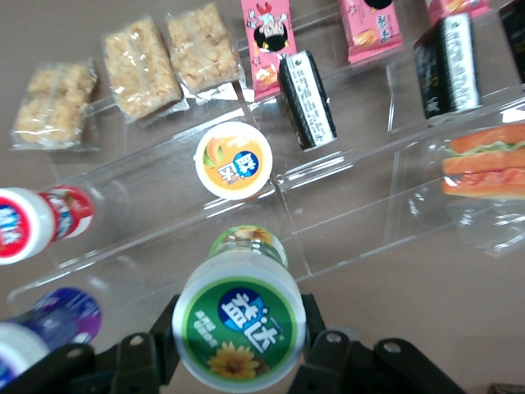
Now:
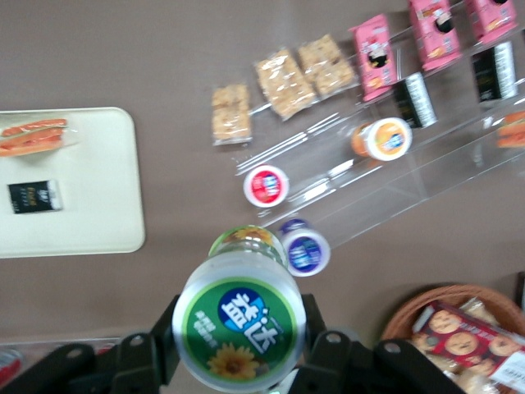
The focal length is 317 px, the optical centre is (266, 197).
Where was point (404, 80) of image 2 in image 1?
[284, 62]
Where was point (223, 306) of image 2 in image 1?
moved
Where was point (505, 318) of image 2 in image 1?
out of view
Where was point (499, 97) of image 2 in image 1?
[453, 107]
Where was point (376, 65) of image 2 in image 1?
[269, 47]
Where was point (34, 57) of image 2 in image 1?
out of view
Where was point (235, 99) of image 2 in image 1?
[60, 85]
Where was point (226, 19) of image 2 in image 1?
out of view
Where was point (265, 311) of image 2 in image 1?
moved
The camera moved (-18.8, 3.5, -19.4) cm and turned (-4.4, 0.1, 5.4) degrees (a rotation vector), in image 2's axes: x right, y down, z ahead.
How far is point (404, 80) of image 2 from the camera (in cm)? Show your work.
Same point in image 1: (284, 62)
Lens distortion: small
With the camera's turn undone = (284, 62) rotated by (4.4, -0.1, -5.4) degrees = (270, 31)
Disparity in x = 270 - 404 = -134 px
Pixels from centre = 270 - 266 = 4 px
Depth = (focal length * move right - pixels from centre * move ahead) / disparity = (317 * (-18.8) - 4 * (-19.4)) / (-134) = (-5959.6 - (-77.6)) / (-134) = -5882 / (-134) = 43.9 cm
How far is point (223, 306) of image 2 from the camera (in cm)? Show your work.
Same point in image 1: it moved, so can't triangulate
Depth by eye ~ 12.0 cm
